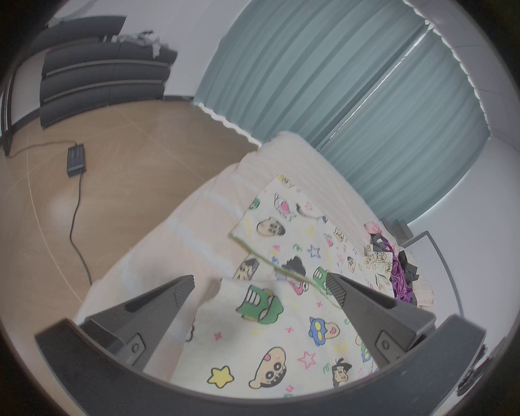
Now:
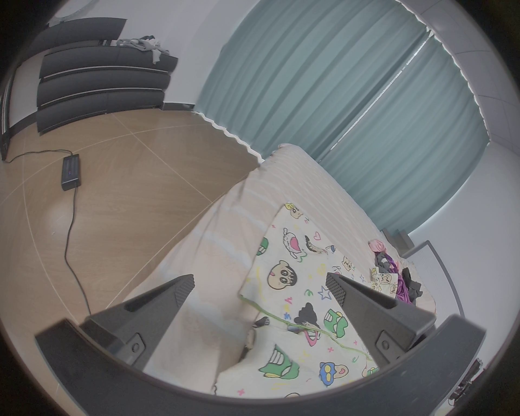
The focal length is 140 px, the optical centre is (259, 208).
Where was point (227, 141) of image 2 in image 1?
[227, 131]
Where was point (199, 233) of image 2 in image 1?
[198, 192]
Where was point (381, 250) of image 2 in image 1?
[377, 232]
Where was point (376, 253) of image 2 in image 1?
[372, 235]
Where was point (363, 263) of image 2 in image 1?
[356, 239]
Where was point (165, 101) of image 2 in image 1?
[165, 93]
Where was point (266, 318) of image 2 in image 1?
[254, 260]
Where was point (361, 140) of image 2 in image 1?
[360, 129]
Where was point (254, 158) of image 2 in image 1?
[255, 146]
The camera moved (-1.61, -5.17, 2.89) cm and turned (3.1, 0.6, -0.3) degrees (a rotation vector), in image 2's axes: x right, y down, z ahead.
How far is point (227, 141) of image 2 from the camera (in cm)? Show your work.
In image 1: (227, 131)
Lens distortion: too large to triangulate
Depth by eye ≈ 144.7 cm
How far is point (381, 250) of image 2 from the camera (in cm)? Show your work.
In image 1: (377, 232)
Lens distortion: too large to triangulate
Depth by eye ≈ 53.2 cm
